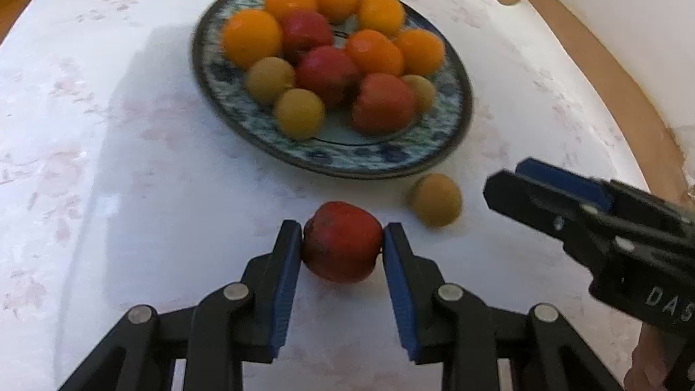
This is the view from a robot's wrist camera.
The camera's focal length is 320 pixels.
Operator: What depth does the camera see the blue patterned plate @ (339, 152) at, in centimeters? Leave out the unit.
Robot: 16.1
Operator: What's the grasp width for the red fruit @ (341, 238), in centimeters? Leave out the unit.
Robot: 2.8
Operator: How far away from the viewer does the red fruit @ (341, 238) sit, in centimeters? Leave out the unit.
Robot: 10.9
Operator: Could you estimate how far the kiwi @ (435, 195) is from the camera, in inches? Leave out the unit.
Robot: 5.8
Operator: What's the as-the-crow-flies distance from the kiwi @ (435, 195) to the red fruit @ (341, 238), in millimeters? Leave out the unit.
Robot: 59
